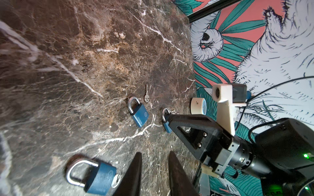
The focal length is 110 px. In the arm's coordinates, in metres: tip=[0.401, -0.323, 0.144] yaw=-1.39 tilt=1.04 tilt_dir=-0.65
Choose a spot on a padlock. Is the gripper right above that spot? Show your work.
Padlock: at (95, 176)
Going straight down, the gripper lands at: (89, 138)
Offset right in the picture ≈ 0.008 m
Offset up in the picture ≈ -0.050 m
Picture right, in the arm's axes = (cos(yaw), sin(yaw)) = (cos(-1.39), sin(-1.39)) = (0.180, -0.984)
Picture up, in the arm's axes = (-sin(yaw), cos(yaw)) = (0.984, 0.180)
Move = offset right × picture right + offset up × picture up = 0.008 × (0.180, -0.984) + (-0.050) × (0.984, 0.180) = (-0.048, -0.017) m
Target = tip + move = (0.401, -0.323) + (-0.048, -0.017) = (0.353, -0.340) m
Distance to move = √((-0.048)² + (-0.017)²) = 0.051 m
Lined up (within 0.02 m)? 0.051 ≥ 0.02, so no
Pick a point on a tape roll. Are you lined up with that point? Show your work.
Tape roll: at (198, 106)
Going straight down, the gripper lands at: (89, 138)
Offset right in the picture ≈ 0.429 m
Offset up in the picture ≈ 0.063 m
Picture right, in the arm's axes = (cos(yaw), sin(yaw)) = (cos(-1.39), sin(-1.39)) = (0.180, -0.984)
Picture up, in the arm's axes = (-sin(yaw), cos(yaw)) = (0.984, 0.180)
Move = offset right × picture right + offset up × picture up = 0.429 × (0.180, -0.984) + 0.063 × (0.984, 0.180) = (0.139, -0.411) m
Target = tip + move = (0.401, -0.323) + (0.139, -0.411) = (0.540, -0.734) m
Distance to move = √(0.139² + (-0.411)²) = 0.434 m
Lined up (within 0.02 m)? 0.434 ≥ 0.02, so no
